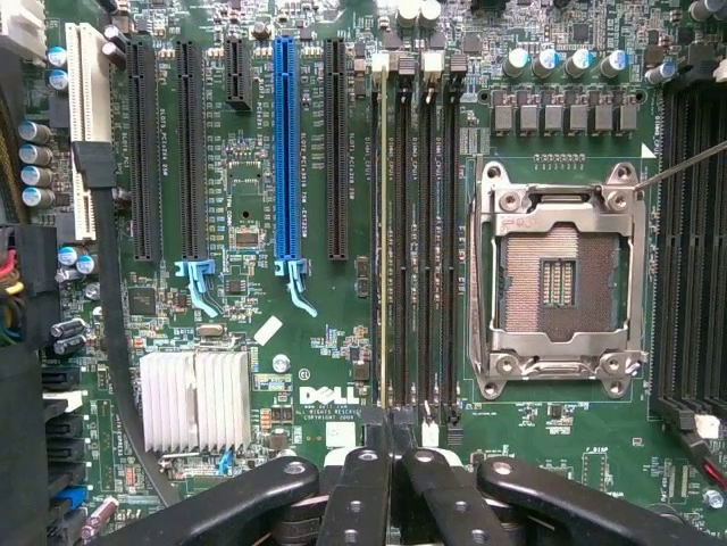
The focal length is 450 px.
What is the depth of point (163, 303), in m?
0.198
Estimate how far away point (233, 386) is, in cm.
19.3
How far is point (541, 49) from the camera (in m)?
0.189
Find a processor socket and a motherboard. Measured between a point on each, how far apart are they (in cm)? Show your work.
Processor socket: at (557, 258), depth ≈ 19.3 cm
Motherboard: at (372, 193), depth ≈ 19.3 cm
Offset in the image plane ≈ 8.5 cm
Depth offset = 19.3 − 19.3 = 0.0 cm
Total distance = √(offset in the image plane² + depth offset²) = √(8.5² + 0.0²) = 8.5 cm
